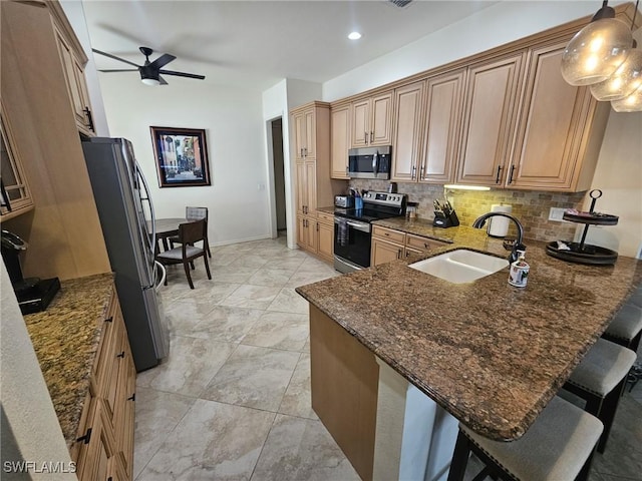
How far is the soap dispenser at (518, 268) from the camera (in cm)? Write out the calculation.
Edge pixels: (521, 250), (517, 287)
Real span ≈ 19.2 cm
Apparent span = sqrt((521 - 517)^2 + (287 - 250)^2) = 37 px
Focal length ≈ 270 px
Depth = focal length * real span / apparent span = 270 * 19.2 / 37 = 140.1 cm
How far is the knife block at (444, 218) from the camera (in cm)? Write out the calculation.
Edge pixels: (432, 222), (459, 221)
Real span ≈ 27.4 cm
Apparent span = sqrt((459 - 432)^2 + (222 - 221)^2) = 27 px
Depth = focal length * real span / apparent span = 270 * 27.4 / 27 = 274.0 cm
